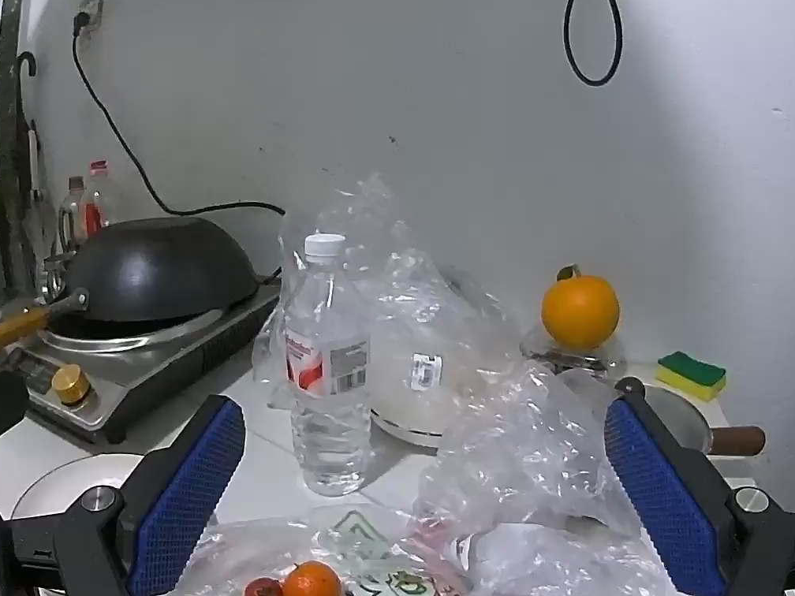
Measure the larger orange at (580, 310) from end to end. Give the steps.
Real span ≈ 9.1 cm
Edge pixels: (564, 346), (596, 276)
Span in the image = √((596 - 564)² + (346 - 276)²) = 77 px
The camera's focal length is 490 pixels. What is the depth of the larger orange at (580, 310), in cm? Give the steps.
Depth = focal length · real span / span in the image = 490 · 9.1 / 77 = 57.9 cm
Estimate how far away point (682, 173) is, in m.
0.57
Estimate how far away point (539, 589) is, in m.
0.25
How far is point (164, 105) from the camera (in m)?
0.78
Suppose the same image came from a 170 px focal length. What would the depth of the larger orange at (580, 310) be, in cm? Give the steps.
Depth = focal length · real span / span in the image = 170 · 9.1 / 77 = 20.1 cm
